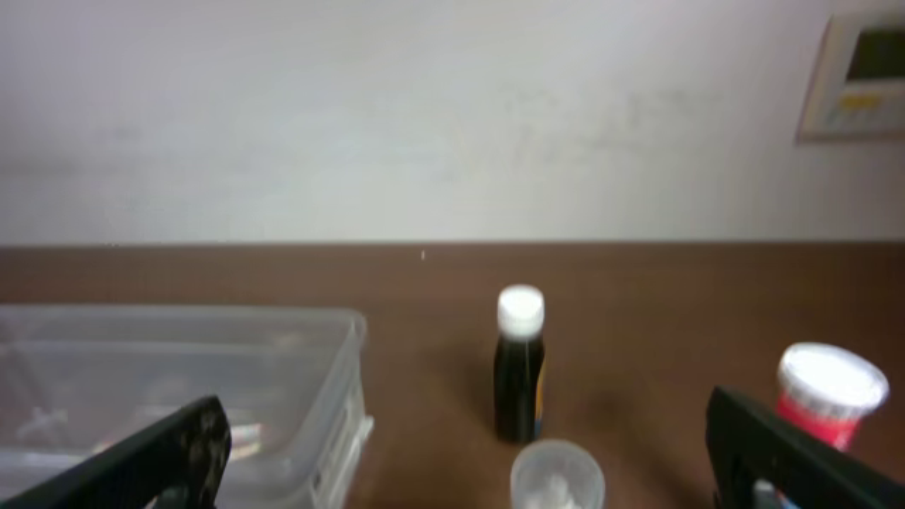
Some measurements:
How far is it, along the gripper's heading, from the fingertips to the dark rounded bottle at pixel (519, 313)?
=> ~18 cm
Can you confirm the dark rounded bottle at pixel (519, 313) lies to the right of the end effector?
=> Yes
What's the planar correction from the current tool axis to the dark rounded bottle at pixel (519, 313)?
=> Right by 4 cm, then down by 8 cm
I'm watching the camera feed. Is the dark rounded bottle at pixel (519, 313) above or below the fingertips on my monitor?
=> Above
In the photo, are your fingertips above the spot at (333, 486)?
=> Yes
